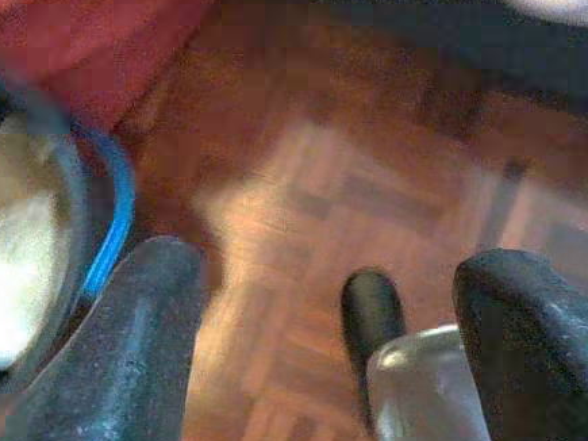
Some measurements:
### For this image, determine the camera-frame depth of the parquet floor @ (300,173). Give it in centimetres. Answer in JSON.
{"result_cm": 67.1}

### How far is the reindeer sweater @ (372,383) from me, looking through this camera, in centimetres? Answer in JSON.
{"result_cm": null}

